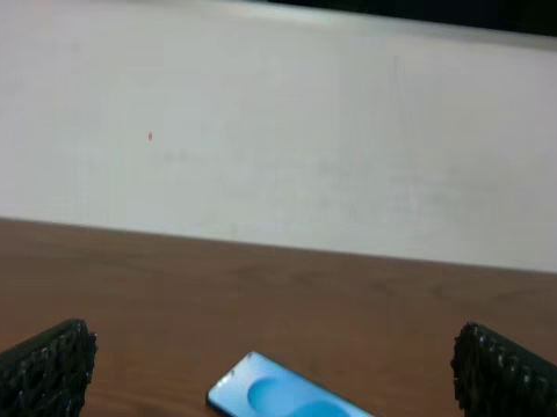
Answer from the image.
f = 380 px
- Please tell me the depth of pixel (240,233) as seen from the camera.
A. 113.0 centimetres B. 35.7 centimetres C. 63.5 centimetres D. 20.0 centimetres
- C
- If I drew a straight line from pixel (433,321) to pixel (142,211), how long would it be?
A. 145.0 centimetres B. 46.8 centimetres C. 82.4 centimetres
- B
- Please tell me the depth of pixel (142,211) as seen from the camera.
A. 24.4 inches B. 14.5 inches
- A
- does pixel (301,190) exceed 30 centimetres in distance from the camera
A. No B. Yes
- B
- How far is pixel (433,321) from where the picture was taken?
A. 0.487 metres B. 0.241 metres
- A
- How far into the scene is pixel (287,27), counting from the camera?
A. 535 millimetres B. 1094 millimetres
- A
